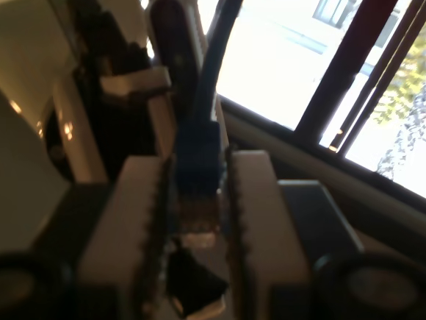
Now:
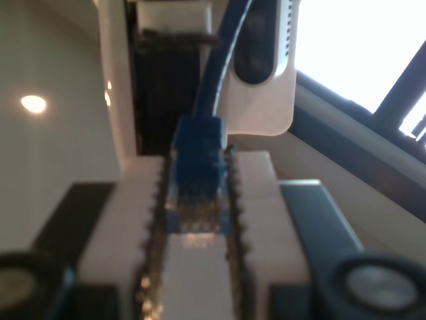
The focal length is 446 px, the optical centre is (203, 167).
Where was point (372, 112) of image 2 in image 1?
[293, 130]
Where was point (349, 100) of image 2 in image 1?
[273, 122]
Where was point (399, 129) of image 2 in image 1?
[320, 143]
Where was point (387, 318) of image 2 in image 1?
on the gripper
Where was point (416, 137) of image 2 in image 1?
[335, 150]
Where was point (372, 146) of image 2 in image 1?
[297, 161]
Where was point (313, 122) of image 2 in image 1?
[241, 144]
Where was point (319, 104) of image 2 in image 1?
[244, 126]
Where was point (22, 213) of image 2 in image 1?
out of view
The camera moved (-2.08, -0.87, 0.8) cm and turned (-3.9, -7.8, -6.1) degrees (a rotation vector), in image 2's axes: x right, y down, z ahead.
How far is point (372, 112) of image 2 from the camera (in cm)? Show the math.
Match in image 1: (293, 130)
Lens distortion: small
With the camera's turn undone = (293, 130) rotated by (3.9, 7.8, 6.1) degrees = (365, 111)
Shift in x = 365 - 372 = -7 px, too small to triangulate
Depth by eye ≈ 188.4 cm
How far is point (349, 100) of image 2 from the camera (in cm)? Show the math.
Match in image 1: (273, 122)
Lens distortion: small
With the camera's turn undone = (273, 122) rotated by (3.9, 7.8, 6.1) degrees = (344, 100)
Shift in x = 344 - 349 = -5 px, too small to triangulate
Depth by eye ≈ 188.1 cm
